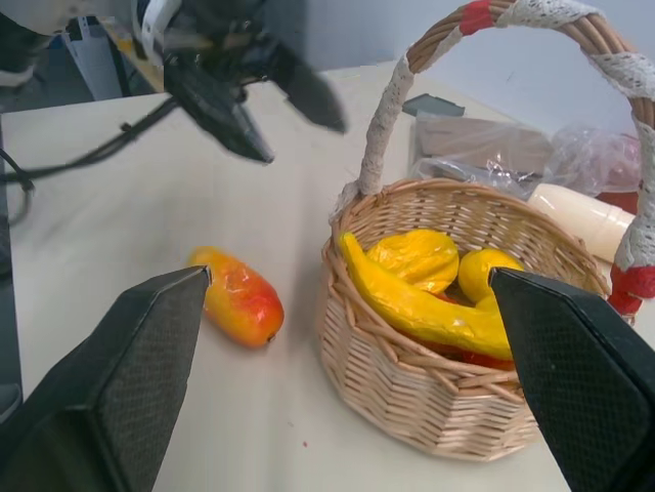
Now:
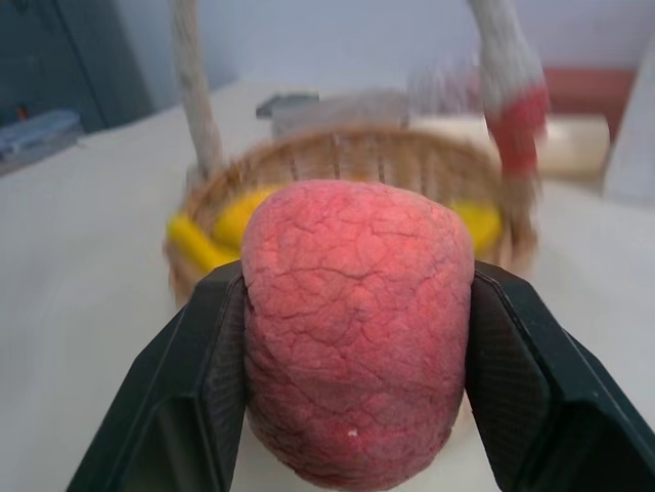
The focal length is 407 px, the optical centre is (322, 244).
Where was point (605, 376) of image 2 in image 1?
on the gripper
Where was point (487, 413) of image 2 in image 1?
on the gripper
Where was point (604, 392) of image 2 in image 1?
on the gripper
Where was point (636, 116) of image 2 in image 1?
out of view
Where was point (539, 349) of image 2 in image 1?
on the gripper
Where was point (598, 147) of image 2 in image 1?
out of view
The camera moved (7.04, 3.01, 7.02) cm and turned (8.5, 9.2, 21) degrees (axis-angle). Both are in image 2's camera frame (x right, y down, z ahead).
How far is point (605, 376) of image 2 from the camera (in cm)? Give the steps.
In image 1: it moves with the camera, so can't triangulate
Depth ≈ 5.9 cm
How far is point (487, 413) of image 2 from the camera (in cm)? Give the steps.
In image 1: it moves with the camera, so can't triangulate
Depth ≈ 7.1 cm
